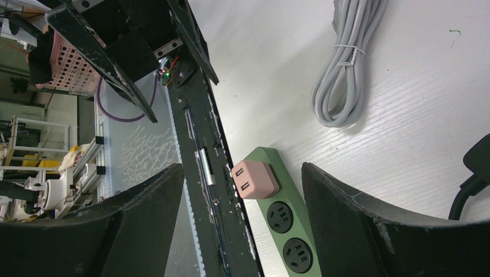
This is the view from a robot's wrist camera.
Can you tell me which way the gripper should slide sideways to line up with the black round socket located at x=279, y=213? Format: JSON
Answer:
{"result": "right"}
Does a forward move of 2 in take the gripper's fingertips past the green power strip? Format: JSON
Answer:
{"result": false}
Quick one: left or right to back the gripper off from the green power strip? Format: JSON
Answer:
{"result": "left"}
Compared to the green power strip, is the black round socket down or up on screen? Format: JSON
Answer:
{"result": "down"}
